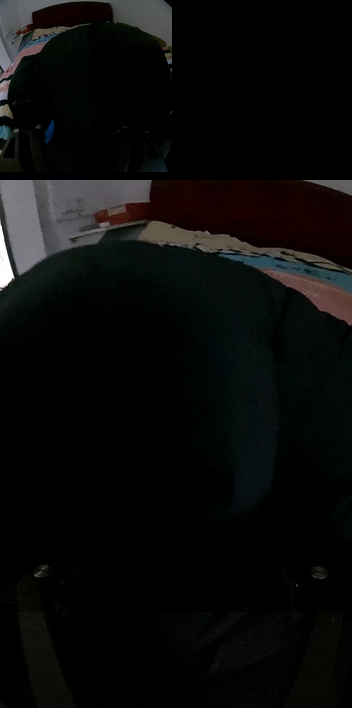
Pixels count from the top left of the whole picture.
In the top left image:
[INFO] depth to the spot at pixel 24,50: 0.61 meters
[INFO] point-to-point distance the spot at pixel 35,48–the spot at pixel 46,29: 0.78 meters
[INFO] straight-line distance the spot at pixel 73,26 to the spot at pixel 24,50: 0.90 meters
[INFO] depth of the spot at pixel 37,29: 0.95 meters
